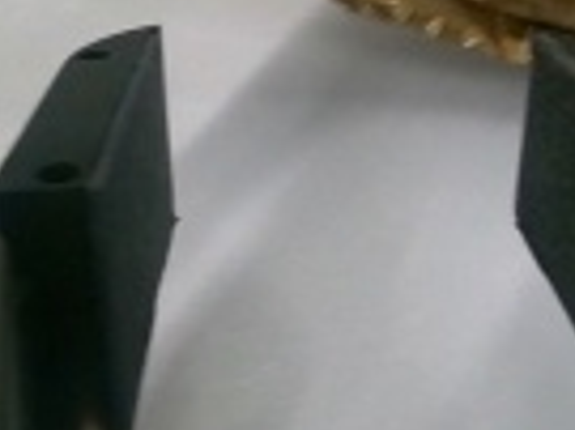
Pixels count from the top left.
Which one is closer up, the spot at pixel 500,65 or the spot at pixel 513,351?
the spot at pixel 513,351
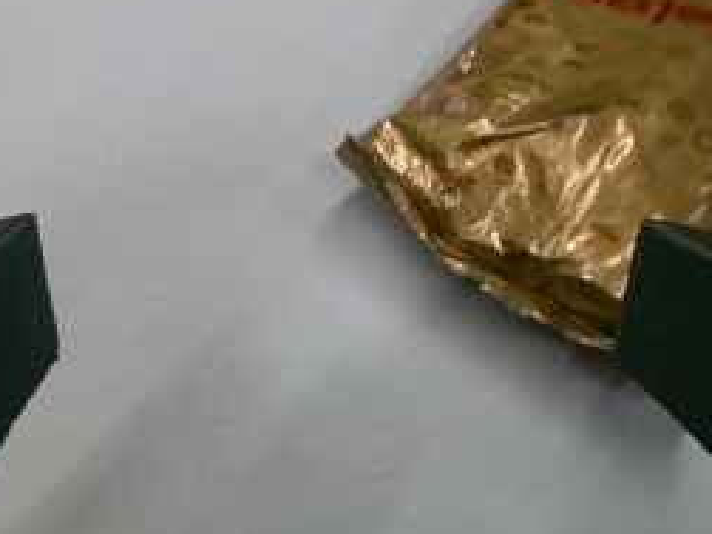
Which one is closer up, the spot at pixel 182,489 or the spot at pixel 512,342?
the spot at pixel 182,489
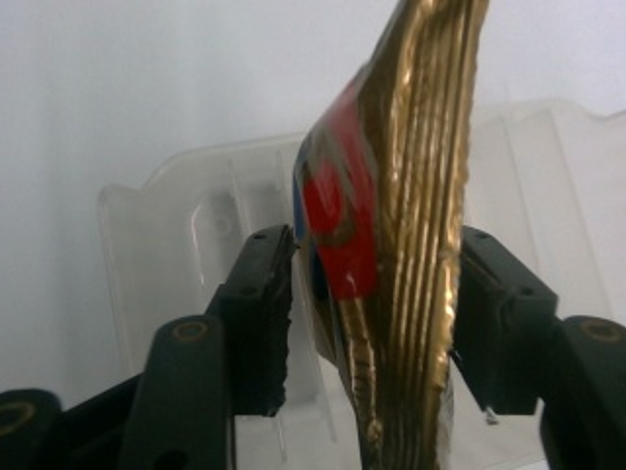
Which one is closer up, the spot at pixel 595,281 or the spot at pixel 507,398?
the spot at pixel 507,398
